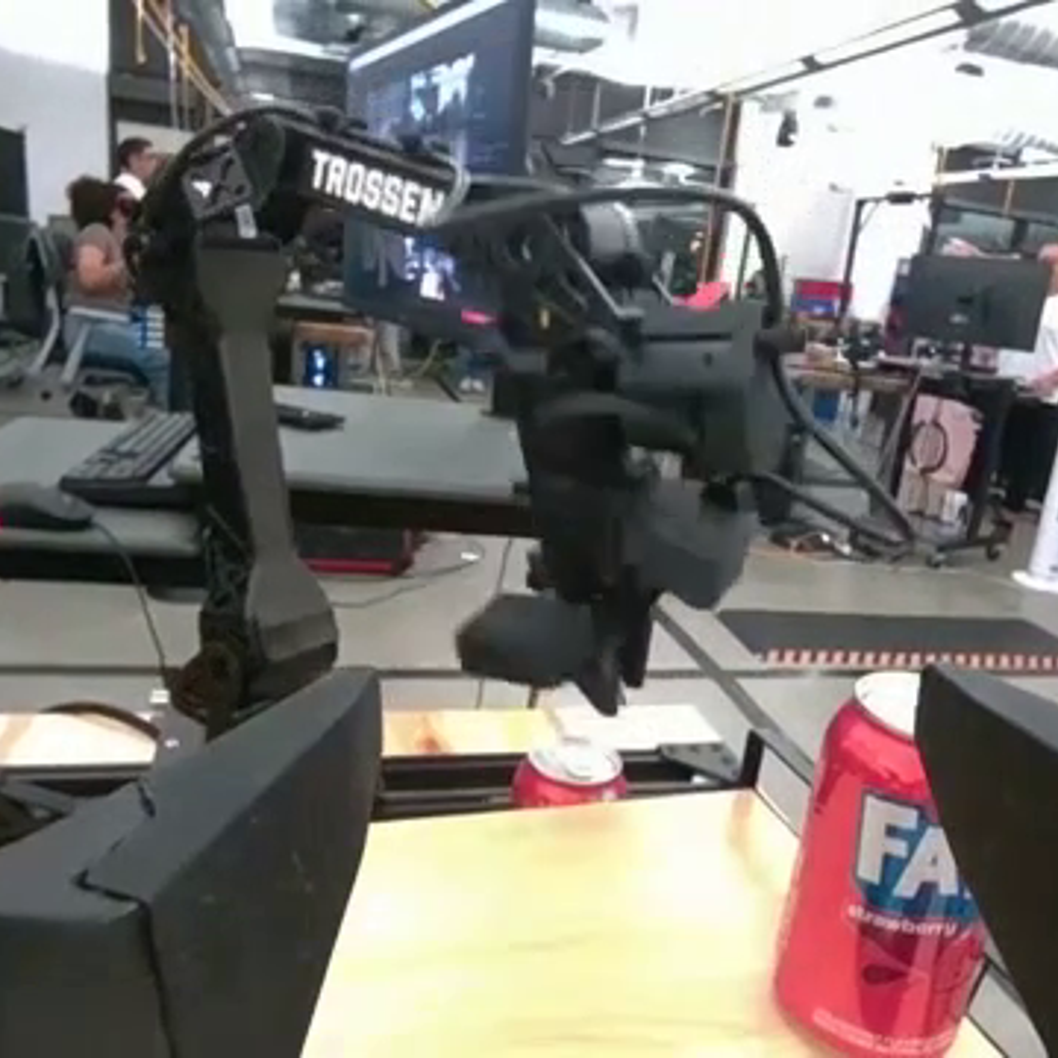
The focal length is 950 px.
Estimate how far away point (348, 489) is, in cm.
102.5
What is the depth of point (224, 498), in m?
0.578
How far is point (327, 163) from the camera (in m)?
0.509
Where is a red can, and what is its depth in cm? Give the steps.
Location: (568, 774)
Opposite edges: (516, 778), (622, 768)
Size in the image = √((622 − 516)² + (778 − 768)²) = 106 px
Physical size ≈ 5.5 cm
Depth = focal length × physical size / size in the image = 950 × 5.5 / 106 = 49.3 cm
